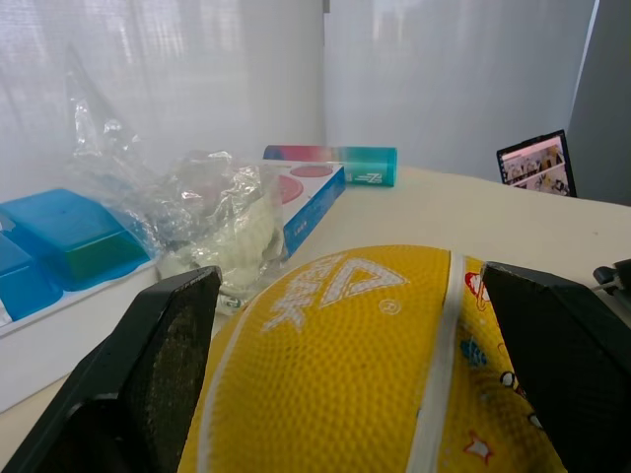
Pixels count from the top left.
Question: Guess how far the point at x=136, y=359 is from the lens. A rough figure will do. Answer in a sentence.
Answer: The z-distance from the camera to the point at x=136, y=359 is 6 centimetres.

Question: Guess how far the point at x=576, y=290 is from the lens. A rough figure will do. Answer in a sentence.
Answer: The z-distance from the camera to the point at x=576, y=290 is 7 centimetres.

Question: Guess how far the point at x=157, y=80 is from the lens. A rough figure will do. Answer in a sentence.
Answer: The z-distance from the camera to the point at x=157, y=80 is 68 centimetres.

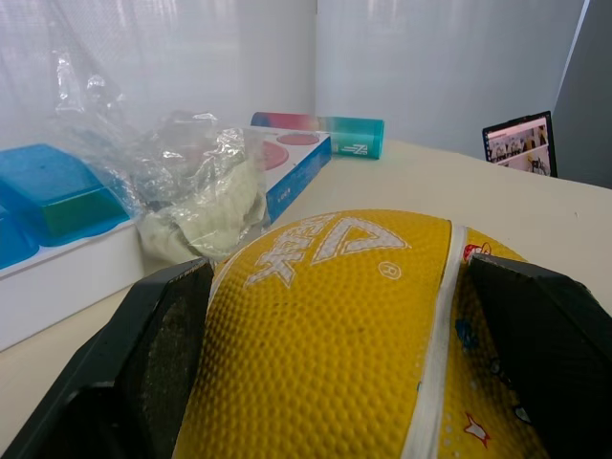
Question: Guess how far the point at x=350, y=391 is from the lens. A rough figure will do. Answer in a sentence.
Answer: The z-distance from the camera to the point at x=350, y=391 is 7 centimetres.

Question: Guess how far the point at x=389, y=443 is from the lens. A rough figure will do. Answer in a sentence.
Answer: The z-distance from the camera to the point at x=389, y=443 is 6 centimetres.

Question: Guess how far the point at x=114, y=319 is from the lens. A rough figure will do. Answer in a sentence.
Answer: The z-distance from the camera to the point at x=114, y=319 is 7 centimetres.

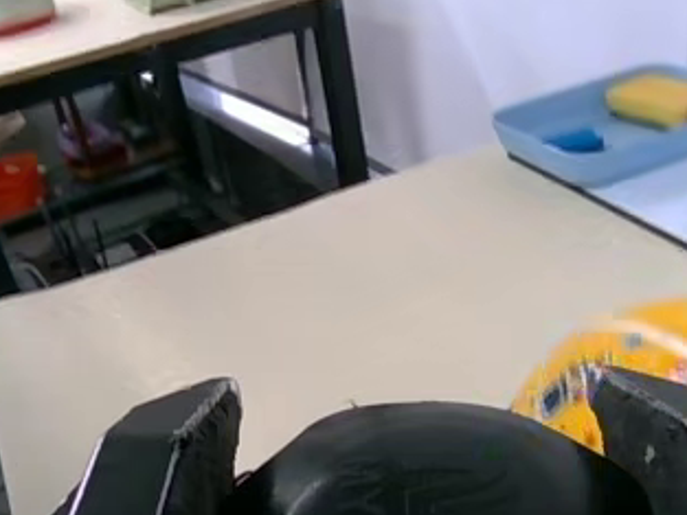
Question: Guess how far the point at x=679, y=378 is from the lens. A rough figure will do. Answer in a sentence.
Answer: The z-distance from the camera to the point at x=679, y=378 is 30 centimetres.

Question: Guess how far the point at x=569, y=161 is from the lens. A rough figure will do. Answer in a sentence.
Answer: The z-distance from the camera to the point at x=569, y=161 is 81 centimetres.

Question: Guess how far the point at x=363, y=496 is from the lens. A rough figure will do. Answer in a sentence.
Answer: The z-distance from the camera to the point at x=363, y=496 is 8 centimetres.

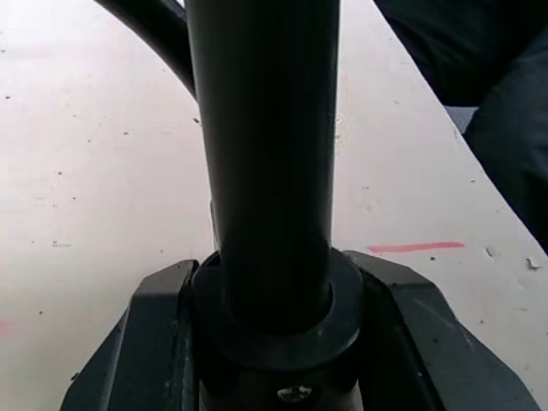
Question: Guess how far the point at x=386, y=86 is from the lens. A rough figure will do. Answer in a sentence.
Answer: The z-distance from the camera to the point at x=386, y=86 is 17 centimetres.

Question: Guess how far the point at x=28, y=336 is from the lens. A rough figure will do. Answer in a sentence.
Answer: The z-distance from the camera to the point at x=28, y=336 is 10 centimetres.

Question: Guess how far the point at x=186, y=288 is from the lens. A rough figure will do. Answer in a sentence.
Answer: The z-distance from the camera to the point at x=186, y=288 is 8 centimetres.

